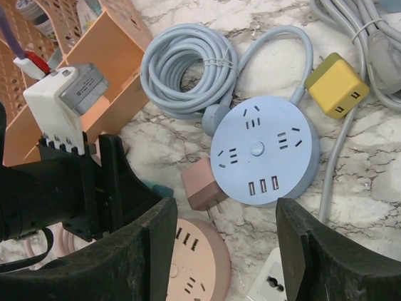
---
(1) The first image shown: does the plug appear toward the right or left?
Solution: right
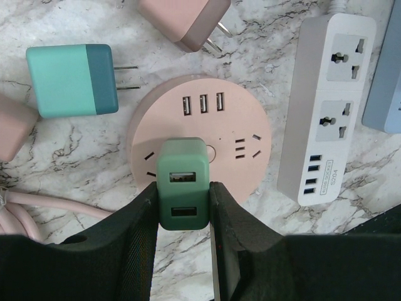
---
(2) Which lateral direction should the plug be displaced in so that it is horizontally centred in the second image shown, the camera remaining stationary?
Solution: right
